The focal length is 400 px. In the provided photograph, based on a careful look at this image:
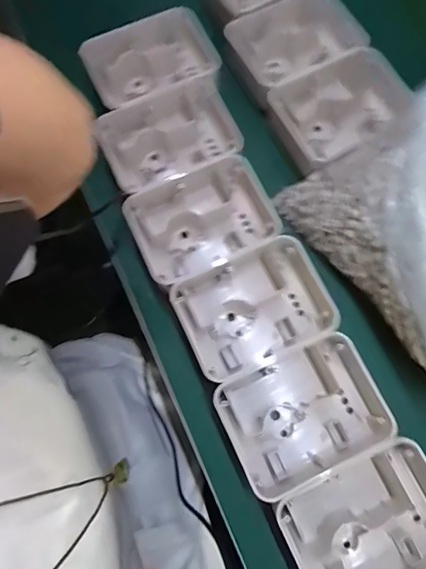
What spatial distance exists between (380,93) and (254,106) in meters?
0.146

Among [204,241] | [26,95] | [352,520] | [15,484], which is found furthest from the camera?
[204,241]

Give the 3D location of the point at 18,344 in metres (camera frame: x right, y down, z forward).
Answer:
(-0.148, 0.045, 0.302)

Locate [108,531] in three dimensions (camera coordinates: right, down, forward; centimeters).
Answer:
(-7.3, 17.2, 27.6)

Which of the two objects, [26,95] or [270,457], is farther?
[270,457]

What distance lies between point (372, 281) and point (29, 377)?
288 millimetres

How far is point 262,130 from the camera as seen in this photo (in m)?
0.470

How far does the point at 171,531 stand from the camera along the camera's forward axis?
1.337 ft

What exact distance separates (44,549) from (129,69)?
446mm

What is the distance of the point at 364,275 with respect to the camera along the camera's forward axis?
0.358 metres

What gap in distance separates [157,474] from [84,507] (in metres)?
0.164

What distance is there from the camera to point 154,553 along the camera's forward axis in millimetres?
398

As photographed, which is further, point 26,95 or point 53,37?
point 53,37

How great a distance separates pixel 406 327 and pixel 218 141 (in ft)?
0.900

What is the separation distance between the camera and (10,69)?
0.171 meters

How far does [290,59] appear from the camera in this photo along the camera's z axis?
0.462 meters

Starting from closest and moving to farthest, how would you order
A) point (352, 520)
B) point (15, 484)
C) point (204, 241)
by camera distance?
point (15, 484)
point (352, 520)
point (204, 241)

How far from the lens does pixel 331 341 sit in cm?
36.2

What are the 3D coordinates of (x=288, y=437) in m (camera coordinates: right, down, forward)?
(0.067, 0.136, 0.353)

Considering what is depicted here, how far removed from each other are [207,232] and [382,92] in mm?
261

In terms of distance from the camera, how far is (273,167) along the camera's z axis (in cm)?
50.5

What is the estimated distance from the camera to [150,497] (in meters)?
0.402

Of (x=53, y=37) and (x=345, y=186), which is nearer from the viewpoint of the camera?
(x=345, y=186)
